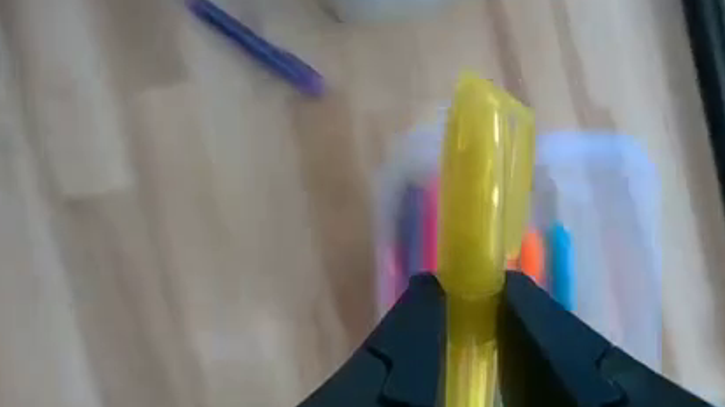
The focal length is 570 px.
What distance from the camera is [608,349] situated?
0.070 meters

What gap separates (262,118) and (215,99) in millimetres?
27

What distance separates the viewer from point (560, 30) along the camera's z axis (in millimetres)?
351

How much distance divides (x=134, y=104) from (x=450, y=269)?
26.9 centimetres

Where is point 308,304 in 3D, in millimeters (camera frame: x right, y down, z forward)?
(-30, 58, 331)

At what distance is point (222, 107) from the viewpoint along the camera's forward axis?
0.324 metres

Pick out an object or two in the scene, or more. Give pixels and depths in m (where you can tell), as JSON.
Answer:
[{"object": "yellow highlighter", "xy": [480, 181], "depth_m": 0.090}, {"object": "clear bin", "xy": [611, 207]}]

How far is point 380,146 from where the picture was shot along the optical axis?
0.336 metres

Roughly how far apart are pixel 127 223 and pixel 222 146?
64mm

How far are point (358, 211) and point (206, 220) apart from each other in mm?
85

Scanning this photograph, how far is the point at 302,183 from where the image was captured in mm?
330

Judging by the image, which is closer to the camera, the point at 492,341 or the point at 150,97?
the point at 492,341

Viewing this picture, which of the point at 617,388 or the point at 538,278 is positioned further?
the point at 538,278

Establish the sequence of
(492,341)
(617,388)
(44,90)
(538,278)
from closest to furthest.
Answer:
(617,388) → (492,341) → (44,90) → (538,278)

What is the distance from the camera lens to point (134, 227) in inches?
12.51

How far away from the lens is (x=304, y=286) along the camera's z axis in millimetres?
331

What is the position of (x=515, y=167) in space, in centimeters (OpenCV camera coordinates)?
(2.6, -0.6, 9.4)

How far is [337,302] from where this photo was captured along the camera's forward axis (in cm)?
33.3
